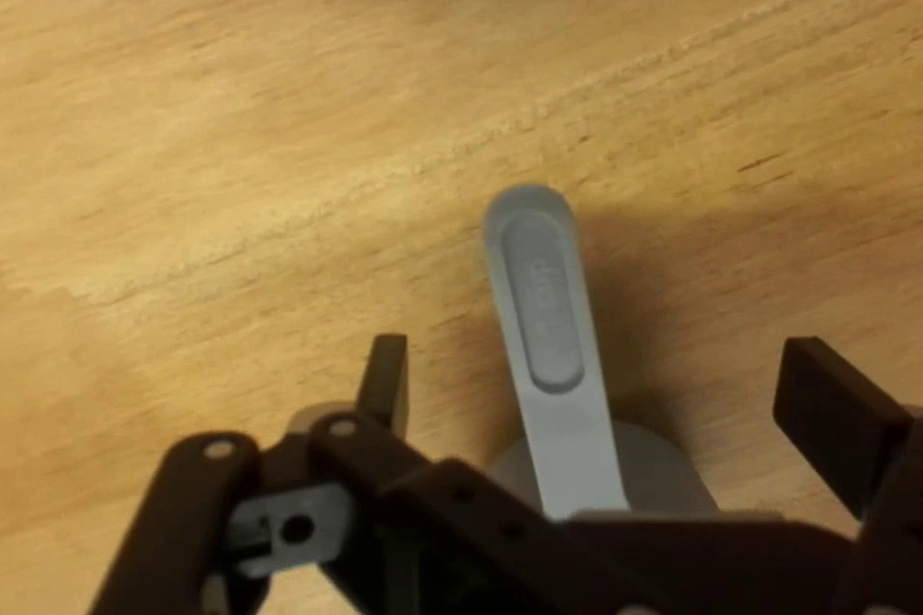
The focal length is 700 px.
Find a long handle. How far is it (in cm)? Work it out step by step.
Position in the image: (530, 239)
Edges: (509, 358), (595, 342)
Apparent size = √((595 - 509)² + (358 - 342)²) = 87 px
Real size ≈ 1.8 cm
Depth = focal length × real size / apparent size = 700 × 1.8 / 87 = 14.5 cm
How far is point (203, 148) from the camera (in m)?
0.19
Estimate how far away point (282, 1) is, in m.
0.17
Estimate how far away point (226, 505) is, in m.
0.10
